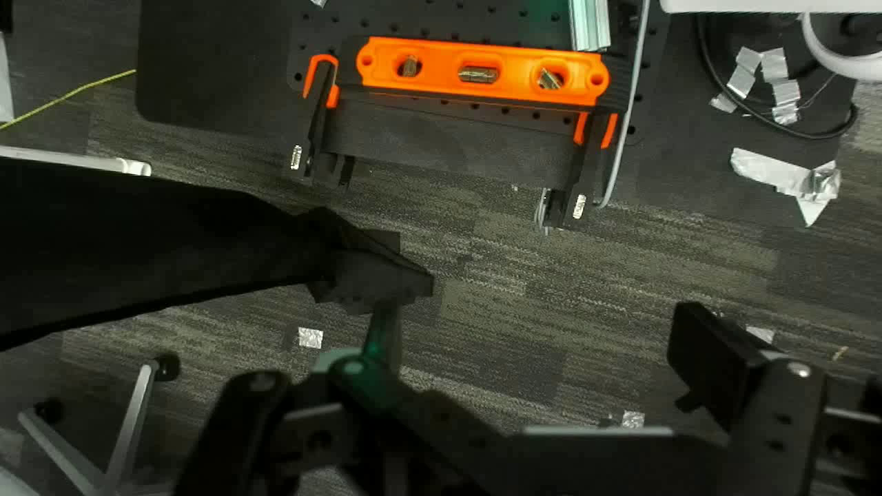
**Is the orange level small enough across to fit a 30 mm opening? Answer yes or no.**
No

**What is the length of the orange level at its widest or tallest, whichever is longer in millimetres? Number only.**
198

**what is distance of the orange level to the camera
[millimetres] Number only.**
393

